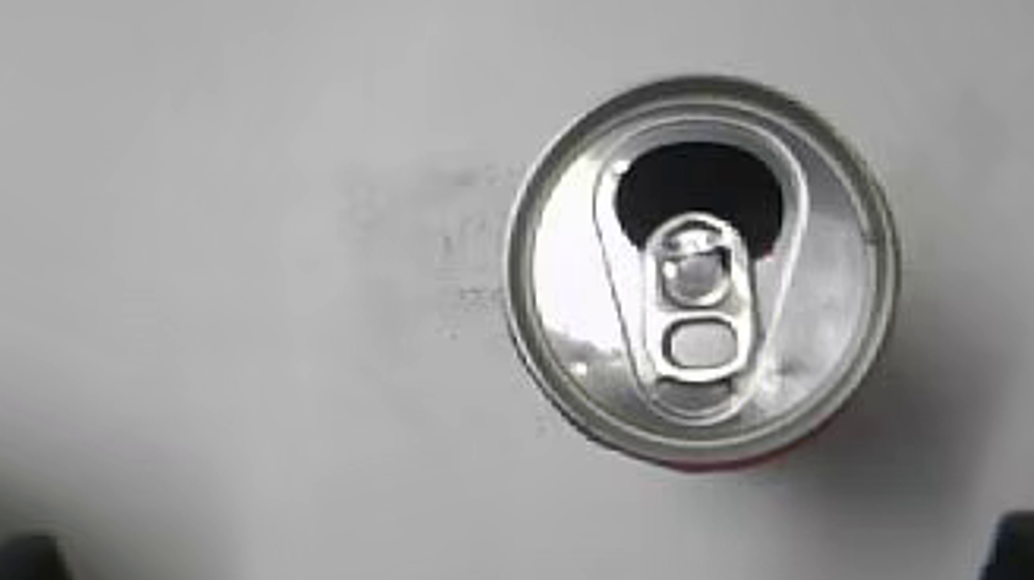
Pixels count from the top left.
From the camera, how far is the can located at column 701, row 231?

8.5 inches

